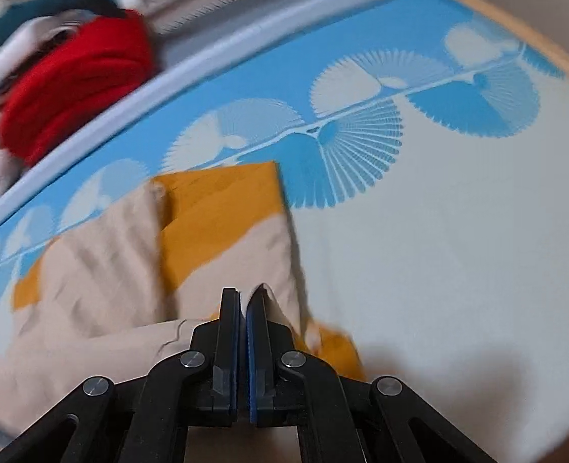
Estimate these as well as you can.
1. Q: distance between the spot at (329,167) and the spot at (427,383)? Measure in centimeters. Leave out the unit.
29.9
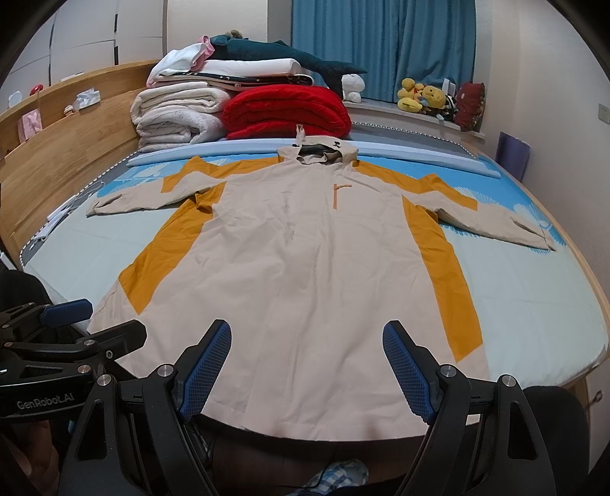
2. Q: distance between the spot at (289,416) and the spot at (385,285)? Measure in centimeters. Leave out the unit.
23.0
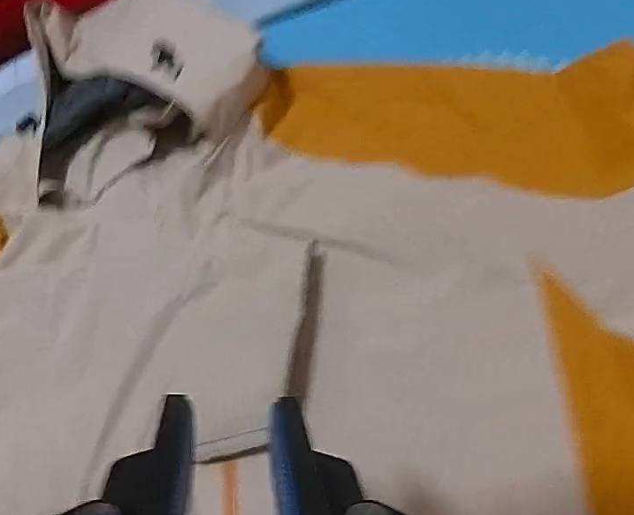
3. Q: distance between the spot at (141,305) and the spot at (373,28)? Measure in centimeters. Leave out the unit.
30.1
